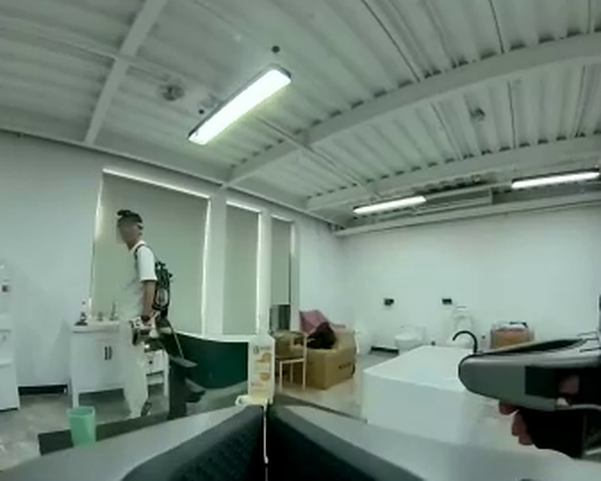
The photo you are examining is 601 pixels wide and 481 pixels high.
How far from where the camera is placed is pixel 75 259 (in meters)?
2.346

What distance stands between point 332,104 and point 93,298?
131.04 inches

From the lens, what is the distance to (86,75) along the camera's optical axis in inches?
70.11

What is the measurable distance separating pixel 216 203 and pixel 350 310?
3.828 m

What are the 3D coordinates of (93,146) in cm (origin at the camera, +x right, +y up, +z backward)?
(-229.4, 114.1, -251.1)

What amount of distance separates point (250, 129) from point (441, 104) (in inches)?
80.44

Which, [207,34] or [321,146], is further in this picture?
[321,146]

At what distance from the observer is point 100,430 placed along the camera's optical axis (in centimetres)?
50.0

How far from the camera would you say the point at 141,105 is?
7.661 ft

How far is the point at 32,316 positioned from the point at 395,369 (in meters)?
3.499

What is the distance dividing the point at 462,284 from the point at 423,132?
3.158 metres

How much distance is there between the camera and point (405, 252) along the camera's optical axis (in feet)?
18.260

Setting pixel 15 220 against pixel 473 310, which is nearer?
pixel 15 220

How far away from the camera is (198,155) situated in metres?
3.518

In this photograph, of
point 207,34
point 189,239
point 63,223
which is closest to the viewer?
point 207,34

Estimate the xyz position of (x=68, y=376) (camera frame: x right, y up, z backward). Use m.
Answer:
(-2.448, -1.421, -2.030)

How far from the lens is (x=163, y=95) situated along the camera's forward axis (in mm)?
1793

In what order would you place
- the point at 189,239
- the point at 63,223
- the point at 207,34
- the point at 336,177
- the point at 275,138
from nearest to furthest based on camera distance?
the point at 207,34
the point at 63,223
the point at 275,138
the point at 189,239
the point at 336,177

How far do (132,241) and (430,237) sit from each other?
5.228m

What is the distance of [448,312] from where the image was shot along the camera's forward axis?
4899 millimetres

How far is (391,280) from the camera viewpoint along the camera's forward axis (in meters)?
5.649

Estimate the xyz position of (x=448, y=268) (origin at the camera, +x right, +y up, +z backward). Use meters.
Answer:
(2.899, -0.486, -5.064)

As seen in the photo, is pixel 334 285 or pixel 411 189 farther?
pixel 334 285
